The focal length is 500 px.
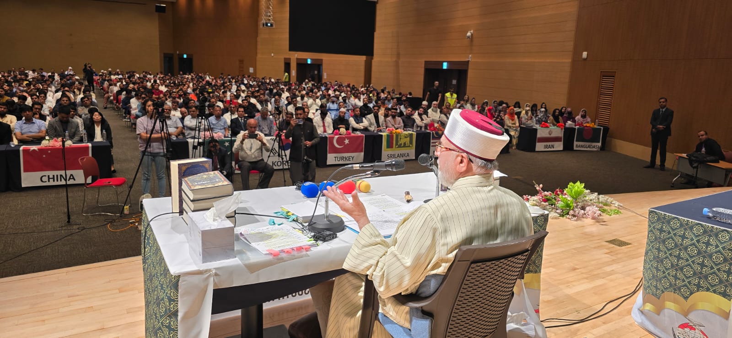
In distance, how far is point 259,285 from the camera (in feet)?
7.41

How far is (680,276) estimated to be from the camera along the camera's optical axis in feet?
10.2

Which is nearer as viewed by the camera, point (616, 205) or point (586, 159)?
point (616, 205)

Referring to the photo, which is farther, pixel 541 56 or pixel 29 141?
pixel 541 56

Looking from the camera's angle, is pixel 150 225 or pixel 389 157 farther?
pixel 389 157

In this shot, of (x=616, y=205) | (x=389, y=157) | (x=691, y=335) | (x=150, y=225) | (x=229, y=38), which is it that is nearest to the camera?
(x=150, y=225)

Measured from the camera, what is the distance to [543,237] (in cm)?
190

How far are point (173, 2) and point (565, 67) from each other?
1187 inches

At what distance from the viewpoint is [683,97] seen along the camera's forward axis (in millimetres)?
11609

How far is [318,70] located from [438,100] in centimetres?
1102

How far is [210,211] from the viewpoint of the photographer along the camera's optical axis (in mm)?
2182

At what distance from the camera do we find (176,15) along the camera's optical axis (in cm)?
3591

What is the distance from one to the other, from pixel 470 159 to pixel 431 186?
1.65 m

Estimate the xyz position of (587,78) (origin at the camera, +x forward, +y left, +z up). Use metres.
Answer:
(14.16, -6.33, 2.59)

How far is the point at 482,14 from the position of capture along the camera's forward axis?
17719 mm

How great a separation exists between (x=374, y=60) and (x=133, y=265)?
21.5 m

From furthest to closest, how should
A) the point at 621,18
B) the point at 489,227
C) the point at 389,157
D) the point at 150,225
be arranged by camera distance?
the point at 621,18 > the point at 389,157 > the point at 150,225 > the point at 489,227

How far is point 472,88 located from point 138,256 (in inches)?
619

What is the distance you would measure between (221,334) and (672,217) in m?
2.94

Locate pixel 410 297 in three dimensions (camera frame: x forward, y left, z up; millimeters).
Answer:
(1877, -167, -486)

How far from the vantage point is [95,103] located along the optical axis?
14000 millimetres

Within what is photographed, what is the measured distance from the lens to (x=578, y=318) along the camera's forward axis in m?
3.61

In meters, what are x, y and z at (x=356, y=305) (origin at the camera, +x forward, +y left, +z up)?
(2.29, 0.04, -0.63)
